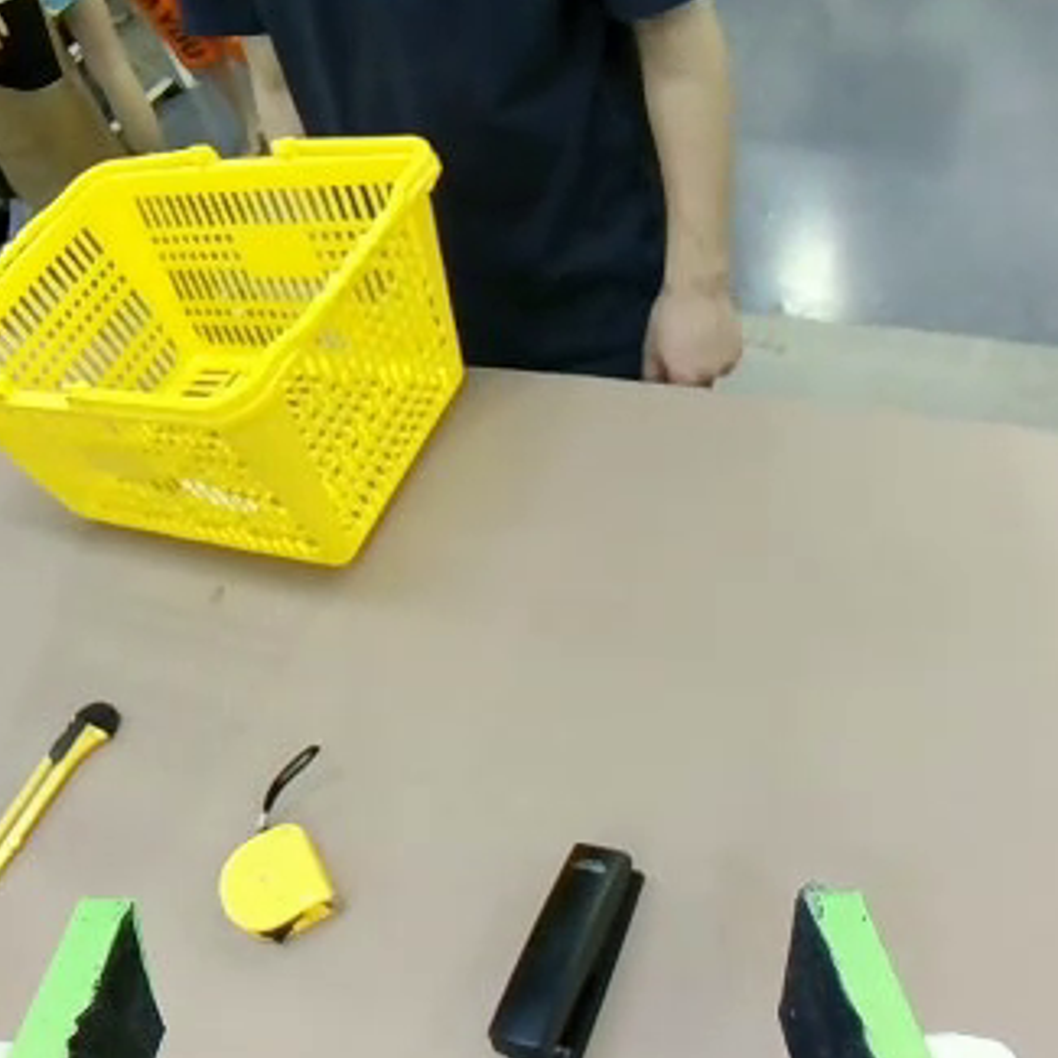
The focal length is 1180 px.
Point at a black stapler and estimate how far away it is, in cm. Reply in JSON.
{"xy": [545, 1017], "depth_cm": 50.3}
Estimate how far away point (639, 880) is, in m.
0.55
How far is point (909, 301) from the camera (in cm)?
212.2
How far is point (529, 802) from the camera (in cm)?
62.7
